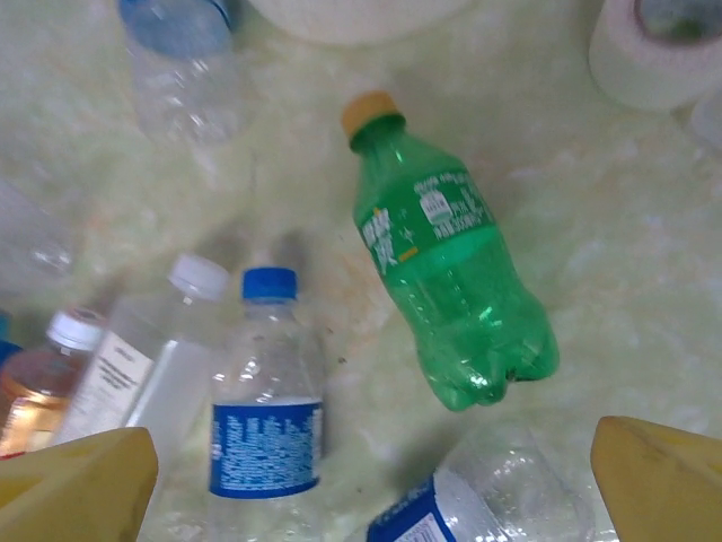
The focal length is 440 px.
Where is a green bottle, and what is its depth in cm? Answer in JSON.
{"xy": [451, 272], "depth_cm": 18.5}
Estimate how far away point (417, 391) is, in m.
0.24
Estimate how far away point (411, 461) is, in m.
0.24
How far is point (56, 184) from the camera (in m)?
0.34
